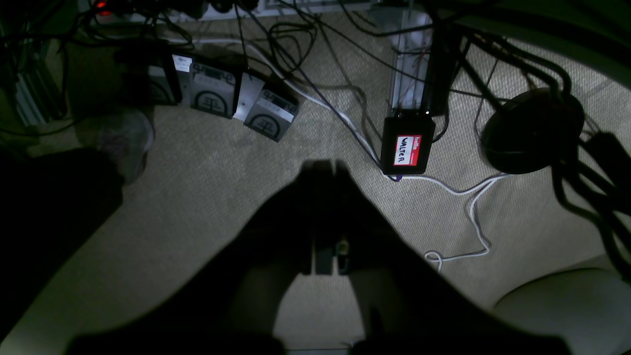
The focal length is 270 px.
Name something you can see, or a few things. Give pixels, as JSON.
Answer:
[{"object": "red name label", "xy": [408, 149]}]

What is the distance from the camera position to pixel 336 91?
1.475 feet

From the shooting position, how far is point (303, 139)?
493 millimetres
